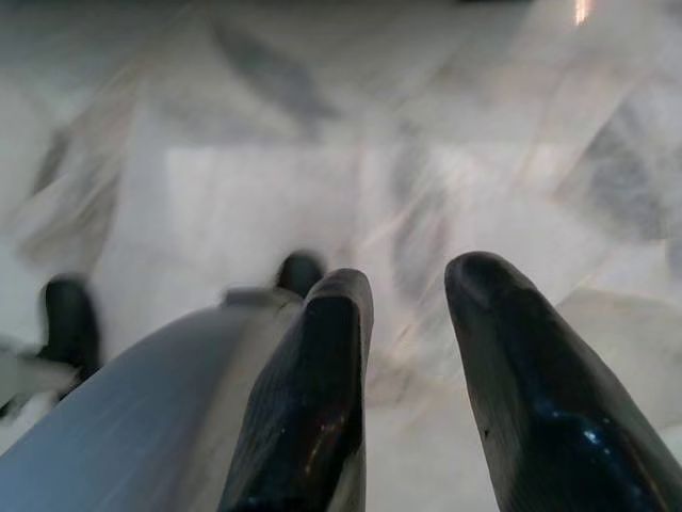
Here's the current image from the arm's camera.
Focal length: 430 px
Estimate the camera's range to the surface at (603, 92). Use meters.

0.644 m

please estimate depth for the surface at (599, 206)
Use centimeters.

65.1 cm

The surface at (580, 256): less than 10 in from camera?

no

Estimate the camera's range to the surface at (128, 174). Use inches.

23.5 in

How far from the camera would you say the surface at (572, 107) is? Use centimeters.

64.1 cm

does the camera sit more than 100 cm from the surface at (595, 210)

no

